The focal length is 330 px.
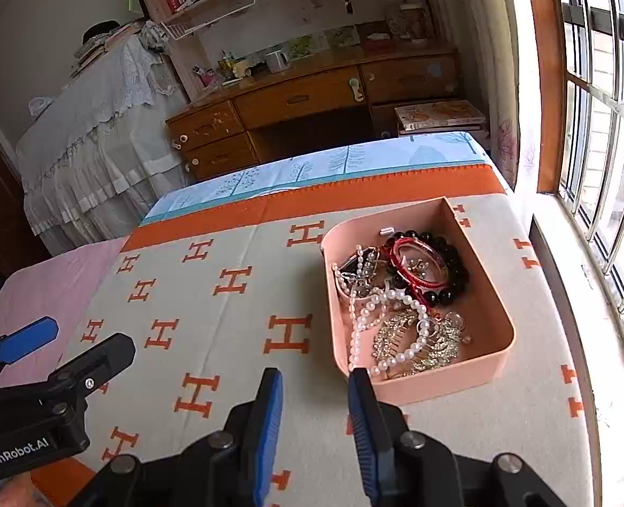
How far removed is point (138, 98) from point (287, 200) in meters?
1.252

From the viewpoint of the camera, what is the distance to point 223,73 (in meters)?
1.474

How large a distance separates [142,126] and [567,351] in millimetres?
1610

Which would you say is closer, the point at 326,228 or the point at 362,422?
the point at 362,422

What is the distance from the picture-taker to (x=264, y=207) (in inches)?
19.70

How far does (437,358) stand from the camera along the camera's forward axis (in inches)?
8.76

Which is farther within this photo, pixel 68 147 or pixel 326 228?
pixel 68 147

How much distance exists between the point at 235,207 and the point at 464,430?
46.7 cm

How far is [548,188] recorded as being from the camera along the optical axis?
826mm

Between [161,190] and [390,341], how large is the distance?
1.434 metres

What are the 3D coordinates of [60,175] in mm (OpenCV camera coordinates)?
(-1480, -515, 1477)

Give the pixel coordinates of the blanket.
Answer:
[217,309]

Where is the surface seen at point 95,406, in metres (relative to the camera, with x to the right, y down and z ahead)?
(-0.271, 0.180, 0.307)

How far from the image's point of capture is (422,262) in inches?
11.81

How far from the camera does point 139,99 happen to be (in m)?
1.245

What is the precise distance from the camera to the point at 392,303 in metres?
0.282

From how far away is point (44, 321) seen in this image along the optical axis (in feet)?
0.599

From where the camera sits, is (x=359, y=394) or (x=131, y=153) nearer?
(x=359, y=394)

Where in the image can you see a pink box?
[489, 351]
